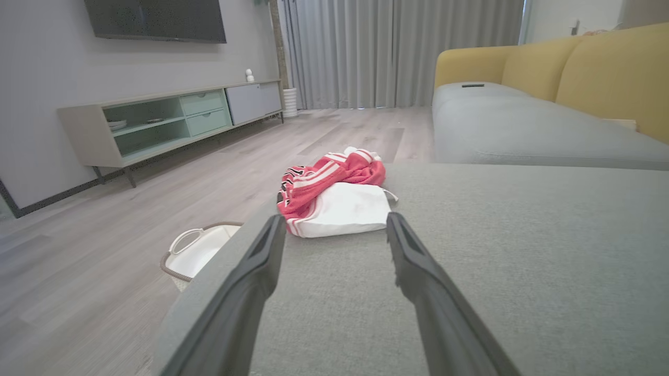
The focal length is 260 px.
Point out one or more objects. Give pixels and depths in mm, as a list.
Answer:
- TV cabinet [172, 120]: 1807 mm
- garment [334, 194]: 346 mm

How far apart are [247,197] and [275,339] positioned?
119.4cm

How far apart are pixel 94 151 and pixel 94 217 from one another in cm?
50.4

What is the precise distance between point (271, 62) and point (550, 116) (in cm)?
344.3

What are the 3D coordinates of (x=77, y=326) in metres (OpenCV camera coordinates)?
(-0.715, 0.354, 0.665)

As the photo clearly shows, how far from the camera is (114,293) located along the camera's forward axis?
77.5 cm

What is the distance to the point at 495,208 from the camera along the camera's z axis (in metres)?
0.339

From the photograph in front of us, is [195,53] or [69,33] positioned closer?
[69,33]

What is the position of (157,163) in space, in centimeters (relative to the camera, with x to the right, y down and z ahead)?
(-142.5, -28.5, 202.0)

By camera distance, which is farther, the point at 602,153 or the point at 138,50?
the point at 138,50

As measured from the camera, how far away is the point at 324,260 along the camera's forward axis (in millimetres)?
290

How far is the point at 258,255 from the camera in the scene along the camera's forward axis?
0.082 meters

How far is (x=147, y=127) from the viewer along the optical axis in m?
1.636

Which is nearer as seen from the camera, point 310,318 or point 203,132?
point 310,318

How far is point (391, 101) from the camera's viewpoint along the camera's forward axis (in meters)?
3.761

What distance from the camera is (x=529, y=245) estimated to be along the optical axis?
27.2 centimetres

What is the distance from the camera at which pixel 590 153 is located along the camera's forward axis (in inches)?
24.19

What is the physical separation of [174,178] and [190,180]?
0.172 metres
